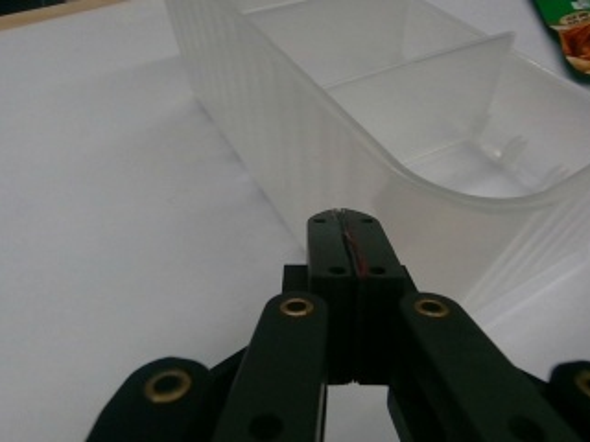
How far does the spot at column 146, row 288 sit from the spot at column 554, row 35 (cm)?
36 cm

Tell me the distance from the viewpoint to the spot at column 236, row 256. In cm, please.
18 cm

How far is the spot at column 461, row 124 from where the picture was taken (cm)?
22 cm

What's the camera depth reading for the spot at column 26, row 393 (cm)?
14 cm

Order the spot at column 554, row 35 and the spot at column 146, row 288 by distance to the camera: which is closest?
the spot at column 146, row 288

